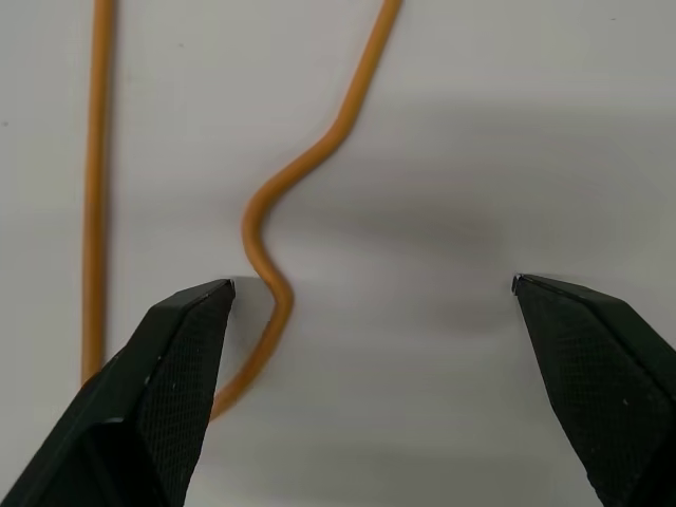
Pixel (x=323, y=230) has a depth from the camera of 10.2 cm.
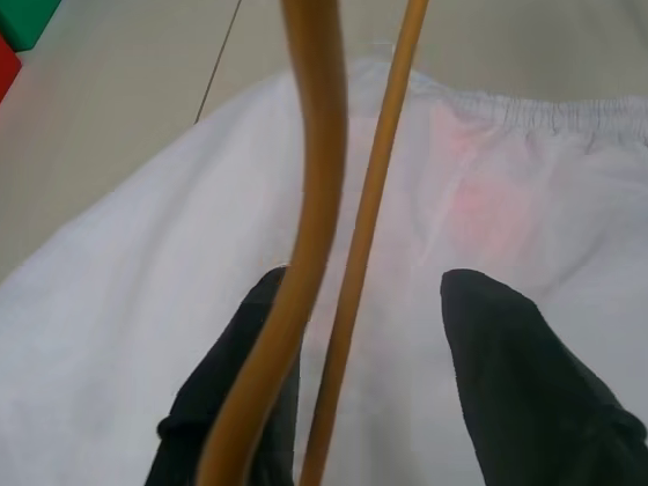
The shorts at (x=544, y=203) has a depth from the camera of 22.2 cm.
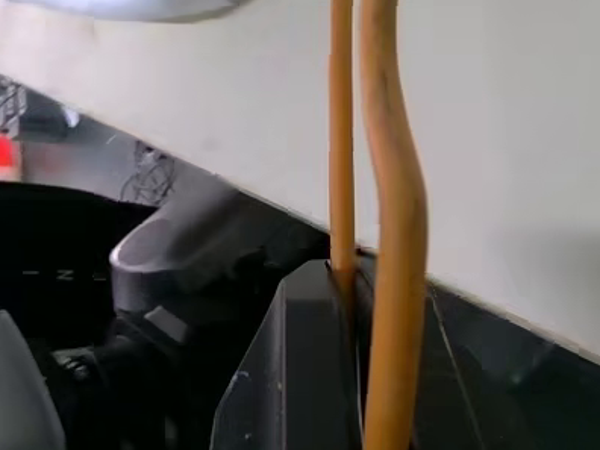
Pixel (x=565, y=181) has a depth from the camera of 13.1 cm.
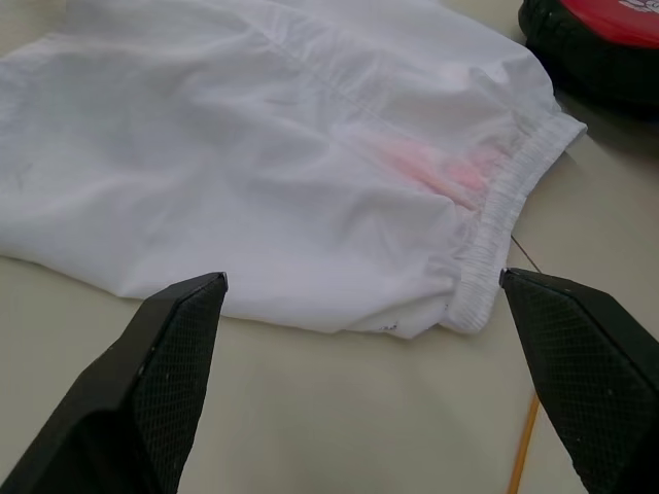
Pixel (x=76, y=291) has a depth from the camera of 22.0 cm.
